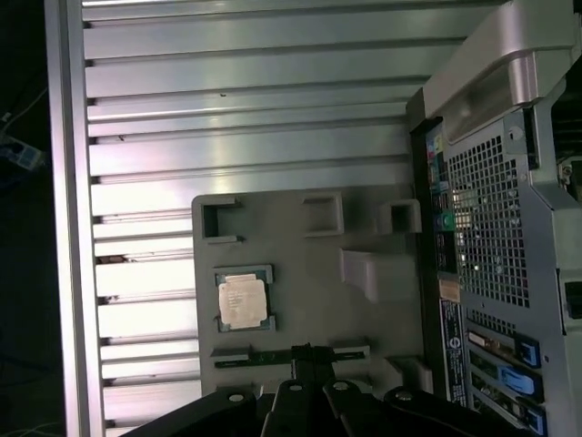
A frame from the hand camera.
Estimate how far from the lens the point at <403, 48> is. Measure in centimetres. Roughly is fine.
~37 cm
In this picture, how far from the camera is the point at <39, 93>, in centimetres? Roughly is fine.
~118 cm
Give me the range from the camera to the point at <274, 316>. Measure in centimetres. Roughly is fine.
~34 cm
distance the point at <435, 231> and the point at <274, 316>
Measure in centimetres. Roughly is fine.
~17 cm
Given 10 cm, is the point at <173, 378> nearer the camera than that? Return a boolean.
false
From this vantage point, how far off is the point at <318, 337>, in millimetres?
~348 mm
